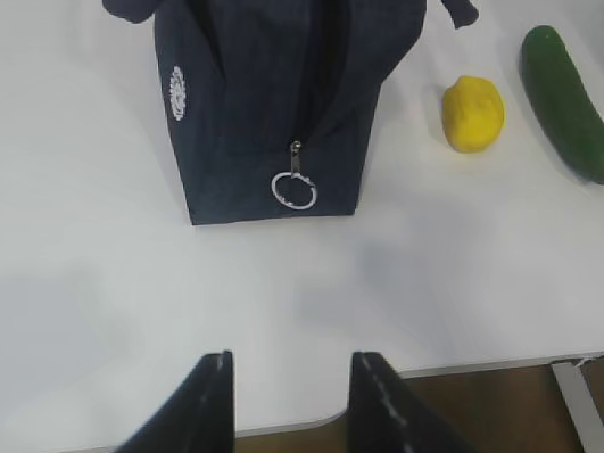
The lemon near (472, 112): how wide?
(A) 4.7 cm
(B) 9.5 cm
A
How far would I have to move to get from the lunch bag near (271, 100) to the cucumber near (569, 103) in a straight line?
(A) 27.9 cm
(B) 58.5 cm
(C) 122.9 cm
(D) 257.8 cm
A
Say which is more distant from the camera: the cucumber near (569, 103) or the lunch bag near (271, 100).
(A) the cucumber
(B) the lunch bag
A
